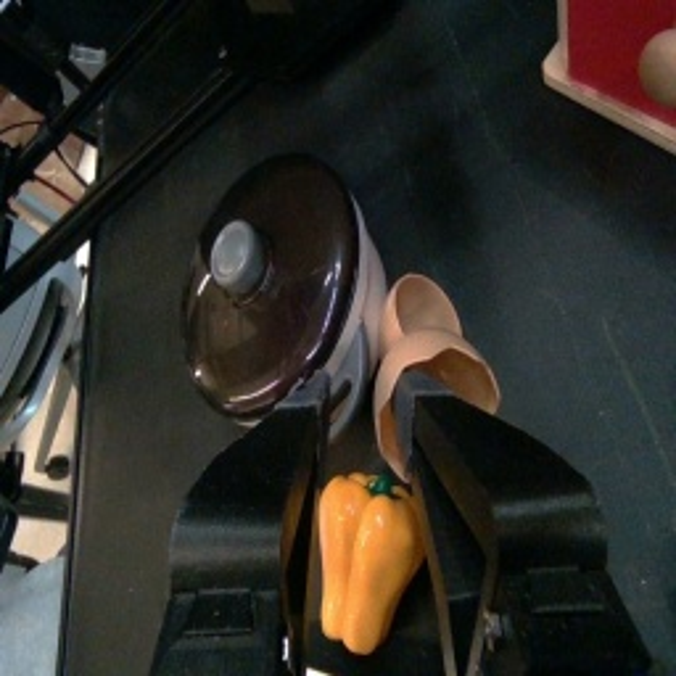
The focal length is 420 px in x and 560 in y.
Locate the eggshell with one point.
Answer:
(429, 339)

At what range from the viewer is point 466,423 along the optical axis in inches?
4.00

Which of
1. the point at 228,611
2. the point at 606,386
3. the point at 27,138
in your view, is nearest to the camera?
the point at 228,611

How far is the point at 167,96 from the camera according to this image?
18.27 inches

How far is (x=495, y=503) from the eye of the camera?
76mm

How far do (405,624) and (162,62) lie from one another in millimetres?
523

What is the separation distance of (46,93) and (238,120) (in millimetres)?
363

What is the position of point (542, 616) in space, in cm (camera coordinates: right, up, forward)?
(3.4, -3.5, 6.9)

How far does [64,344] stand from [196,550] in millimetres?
1432

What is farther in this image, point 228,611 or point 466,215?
point 466,215

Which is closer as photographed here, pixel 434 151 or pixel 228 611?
pixel 228 611

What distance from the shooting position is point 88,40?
0.489 metres

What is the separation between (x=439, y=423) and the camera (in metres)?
0.104

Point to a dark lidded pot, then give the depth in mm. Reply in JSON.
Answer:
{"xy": [268, 312], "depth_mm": 201}

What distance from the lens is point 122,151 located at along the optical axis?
477 millimetres

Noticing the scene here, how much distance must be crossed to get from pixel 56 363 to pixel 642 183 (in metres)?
1.458

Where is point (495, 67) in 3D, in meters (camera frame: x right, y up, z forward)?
(0.101, 0.132, 0.270)

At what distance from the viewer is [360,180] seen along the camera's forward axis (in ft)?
0.971

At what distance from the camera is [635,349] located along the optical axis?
0.612ft

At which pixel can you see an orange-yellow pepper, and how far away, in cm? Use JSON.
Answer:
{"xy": [371, 555], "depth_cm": 17.8}
